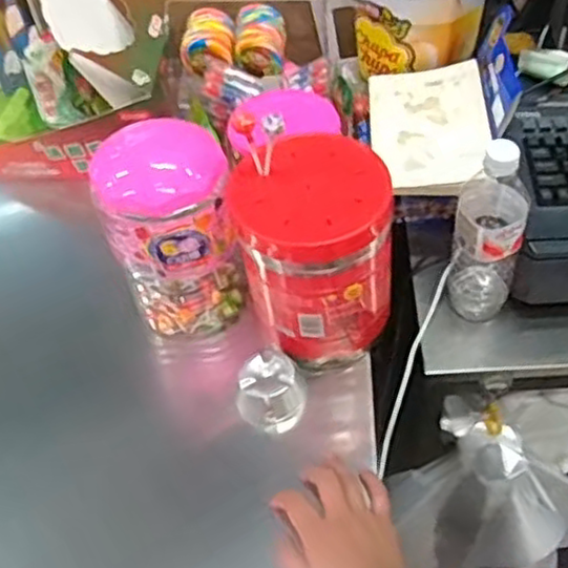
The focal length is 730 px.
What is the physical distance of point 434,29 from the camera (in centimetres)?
86.5

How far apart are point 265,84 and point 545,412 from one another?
0.54 metres

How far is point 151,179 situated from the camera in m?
0.73

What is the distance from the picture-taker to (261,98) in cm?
82.5

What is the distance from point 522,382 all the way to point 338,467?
23.2 cm

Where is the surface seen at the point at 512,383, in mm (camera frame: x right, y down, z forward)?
(250, 108, 772)

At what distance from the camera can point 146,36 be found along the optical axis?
94.4 cm

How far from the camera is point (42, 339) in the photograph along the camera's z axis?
32.65 inches

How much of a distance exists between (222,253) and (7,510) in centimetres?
29.7

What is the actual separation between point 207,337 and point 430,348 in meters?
0.26

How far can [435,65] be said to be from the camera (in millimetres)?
905

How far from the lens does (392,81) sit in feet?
2.93

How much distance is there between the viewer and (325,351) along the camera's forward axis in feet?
2.49

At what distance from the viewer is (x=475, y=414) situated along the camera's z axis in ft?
2.71

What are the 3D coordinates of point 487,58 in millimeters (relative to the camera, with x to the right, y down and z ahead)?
(251, -278, 858)

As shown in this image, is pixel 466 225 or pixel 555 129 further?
pixel 555 129

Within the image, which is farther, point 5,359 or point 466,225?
point 5,359

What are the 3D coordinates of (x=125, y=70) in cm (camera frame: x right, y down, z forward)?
(-18.2, -25.6, 90.8)

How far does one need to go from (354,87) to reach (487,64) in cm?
19.4

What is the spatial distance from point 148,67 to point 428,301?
1.480ft

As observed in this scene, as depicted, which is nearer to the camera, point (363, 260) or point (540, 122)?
point (363, 260)
